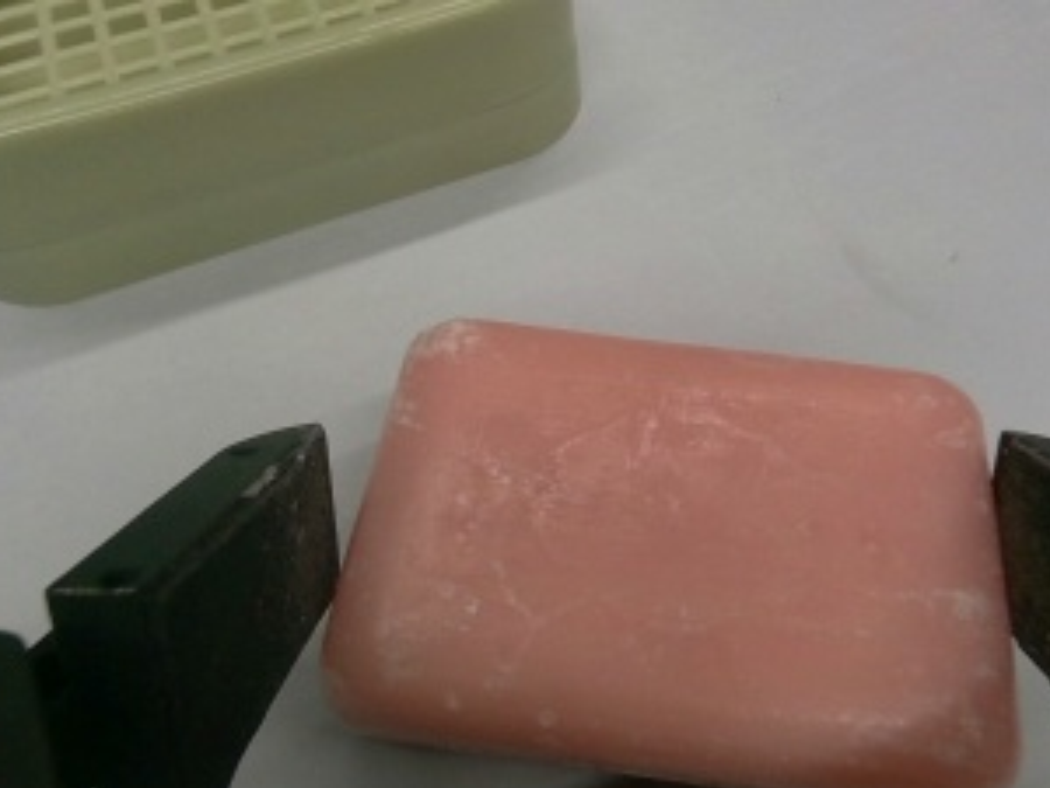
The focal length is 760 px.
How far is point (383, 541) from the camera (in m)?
0.08
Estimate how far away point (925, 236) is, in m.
0.14
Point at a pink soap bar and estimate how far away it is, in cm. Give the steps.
Position in the image: (670, 586)
Edges: (357, 523), (1003, 604)
Size in the image = sqrt((1003 - 357)^2 + (604 - 523)^2) = 651 px
Real size: about 6.7 cm
Depth = focal length * real size / size in the image = 760 * 6.7 / 651 = 7.8 cm
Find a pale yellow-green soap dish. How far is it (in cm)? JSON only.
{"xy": [103, 138], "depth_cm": 11.6}
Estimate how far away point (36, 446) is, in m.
0.12
